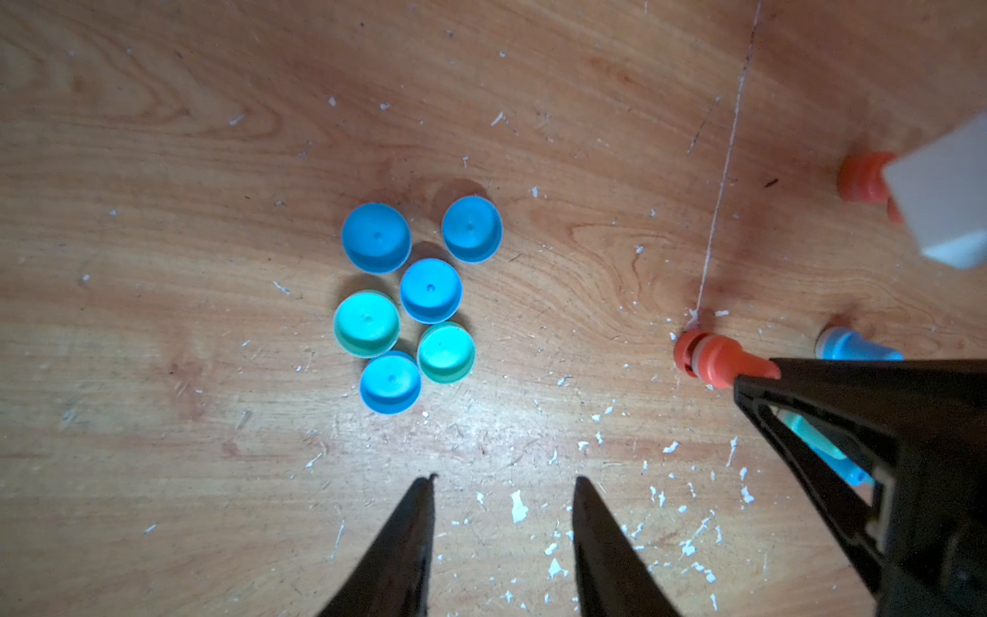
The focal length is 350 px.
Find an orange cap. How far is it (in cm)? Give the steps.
Location: (711, 356)
Edges: (715, 388), (737, 342)
Apparent span = √((737 − 715)² + (388 − 342)²) = 51 px
Real span ≈ 2.6 cm
Depth = focal length × real span ÷ apparent span = 350 × 2.6 ÷ 51 = 17.8 cm
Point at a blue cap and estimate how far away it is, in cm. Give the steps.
Location: (375, 228)
Edges: (350, 259), (403, 217)
Apparent span = √((403 − 350)² + (259 − 217)²) = 68 px
Real span ≈ 2.7 cm
Depth = focal length × real span ÷ apparent span = 350 × 2.7 ÷ 68 = 13.9 cm
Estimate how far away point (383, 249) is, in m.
0.143
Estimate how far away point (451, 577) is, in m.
0.194
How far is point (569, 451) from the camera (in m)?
0.197
